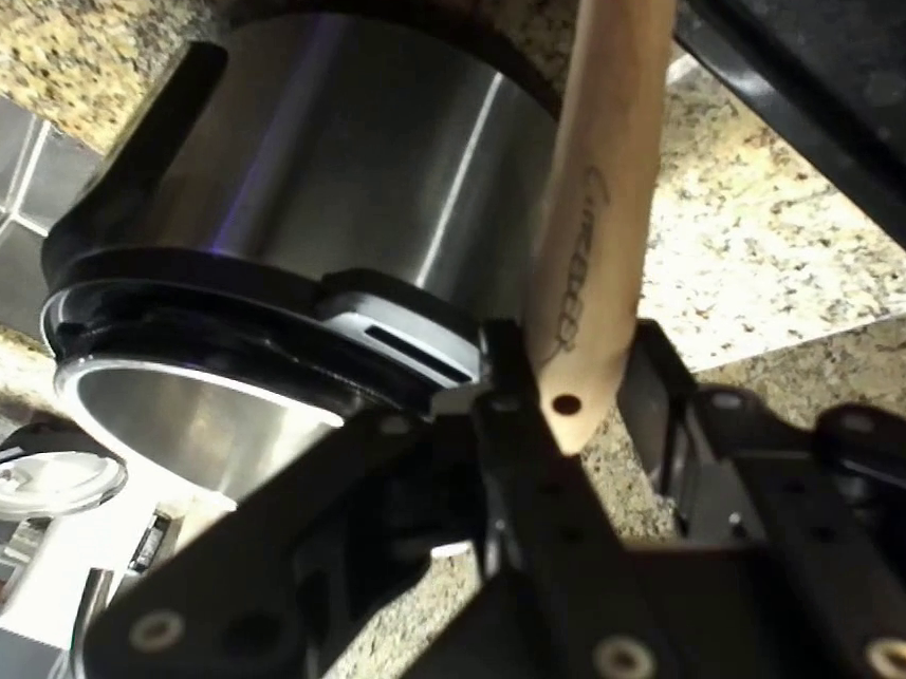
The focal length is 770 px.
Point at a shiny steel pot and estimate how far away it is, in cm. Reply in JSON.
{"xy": [298, 228], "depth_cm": 28.5}
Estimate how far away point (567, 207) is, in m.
0.149
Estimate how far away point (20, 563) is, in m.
1.405
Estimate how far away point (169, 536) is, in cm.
150.7
